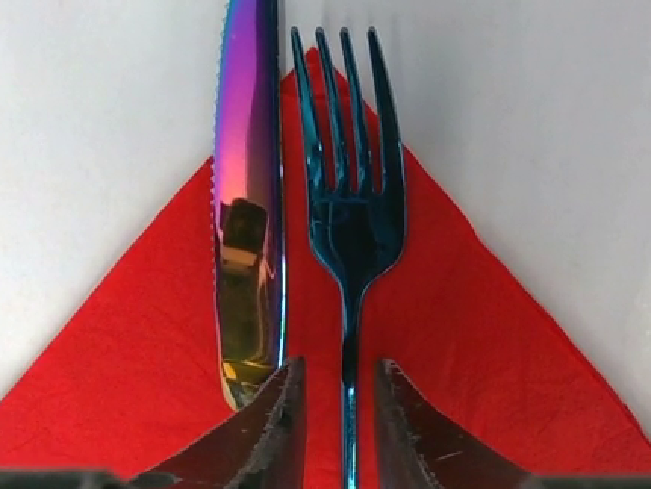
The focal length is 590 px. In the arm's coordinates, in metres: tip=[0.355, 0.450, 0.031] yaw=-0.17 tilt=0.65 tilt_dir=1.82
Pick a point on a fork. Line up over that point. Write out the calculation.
Fork: at (356, 220)
Going straight down, the gripper lands at: (347, 363)
Gap right in the picture ≈ 0.005 m
Gap up in the picture ≈ 0.038 m
Picture right, in the arm's axes = (cos(yaw), sin(yaw)) = (cos(-0.17), sin(-0.17)) = (0.986, -0.169)
Picture up, in the arm's axes = (-sin(yaw), cos(yaw)) = (0.169, 0.986)
Move = gap right × picture right + gap up × picture up = 0.005 × (0.986, -0.169) + 0.038 × (0.169, 0.986) = (0.011, 0.037) m
New position = tip + move = (0.355, 0.450) + (0.011, 0.037) = (0.366, 0.487) m
Distance to move = √(0.011² + 0.037²) = 0.039 m
Lined up before moving (within 0.02 m)? 0.039 ≥ 0.02, so no
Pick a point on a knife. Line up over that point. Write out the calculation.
Knife: at (249, 177)
Going straight down, the gripper lands at: (347, 363)
Gap right in the picture ≈ -0.021 m
Gap up in the picture ≈ 0.048 m
Picture right, in the arm's axes = (cos(yaw), sin(yaw)) = (cos(-0.17), sin(-0.17)) = (0.986, -0.169)
Picture up, in the arm's axes = (-sin(yaw), cos(yaw)) = (0.169, 0.986)
Move = gap right × picture right + gap up × picture up = -0.021 × (0.986, -0.169) + 0.048 × (0.169, 0.986) = (-0.013, 0.051) m
New position = tip + move = (0.355, 0.450) + (-0.013, 0.051) = (0.342, 0.501) m
Distance to move = √((-0.013)² + 0.051²) = 0.053 m
Lined up before moving (within 0.02 m)? 0.053 ≥ 0.02, so no
